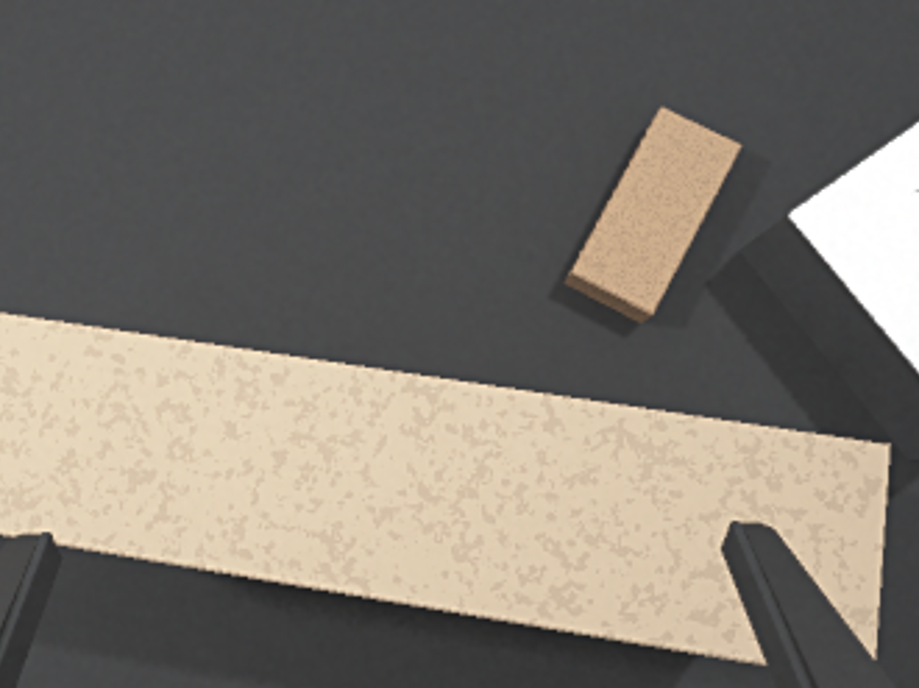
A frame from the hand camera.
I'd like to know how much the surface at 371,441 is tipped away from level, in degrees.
0
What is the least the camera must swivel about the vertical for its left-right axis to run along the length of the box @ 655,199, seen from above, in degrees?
62
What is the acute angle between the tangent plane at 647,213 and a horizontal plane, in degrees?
0
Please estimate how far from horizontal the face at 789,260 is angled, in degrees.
90
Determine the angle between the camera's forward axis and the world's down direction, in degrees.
10
